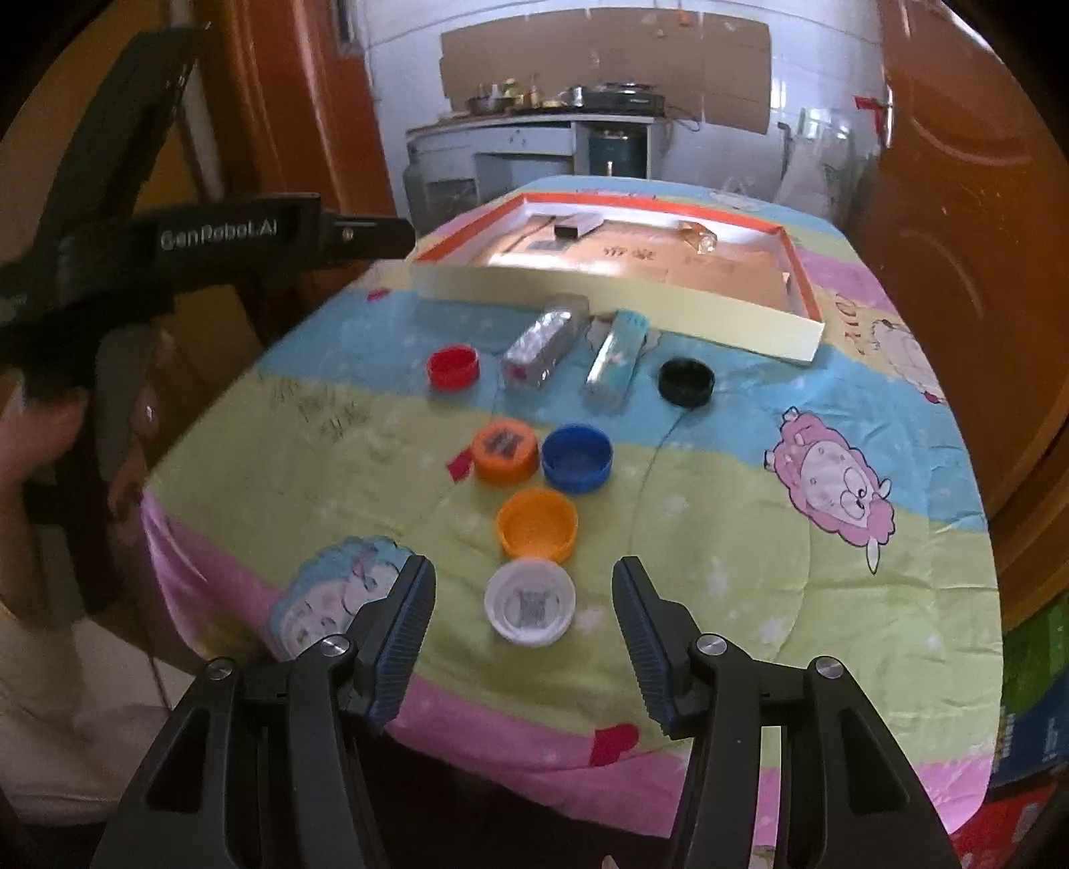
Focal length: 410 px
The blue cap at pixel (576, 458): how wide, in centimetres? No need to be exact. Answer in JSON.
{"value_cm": 3}
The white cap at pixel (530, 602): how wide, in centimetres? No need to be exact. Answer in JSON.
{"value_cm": 3}
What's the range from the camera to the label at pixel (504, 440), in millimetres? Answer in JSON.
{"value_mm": 183}
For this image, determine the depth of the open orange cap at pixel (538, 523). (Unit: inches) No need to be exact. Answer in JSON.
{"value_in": 6}
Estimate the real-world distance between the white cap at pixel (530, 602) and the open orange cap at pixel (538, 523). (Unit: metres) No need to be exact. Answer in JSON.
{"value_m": 0.03}
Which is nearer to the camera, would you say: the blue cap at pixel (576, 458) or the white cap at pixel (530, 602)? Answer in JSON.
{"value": "white cap"}
